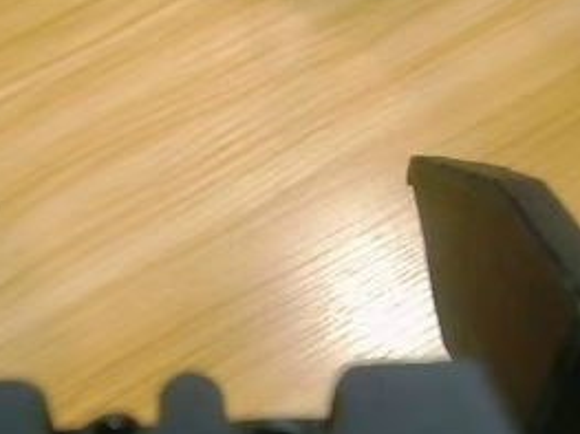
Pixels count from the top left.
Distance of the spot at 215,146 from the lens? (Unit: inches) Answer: 10.7 in
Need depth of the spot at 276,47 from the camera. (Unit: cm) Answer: 28.7 cm
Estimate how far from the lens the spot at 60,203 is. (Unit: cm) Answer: 25.0 cm
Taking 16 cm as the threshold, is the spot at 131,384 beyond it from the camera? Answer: Yep
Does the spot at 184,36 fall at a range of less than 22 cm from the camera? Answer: Nope
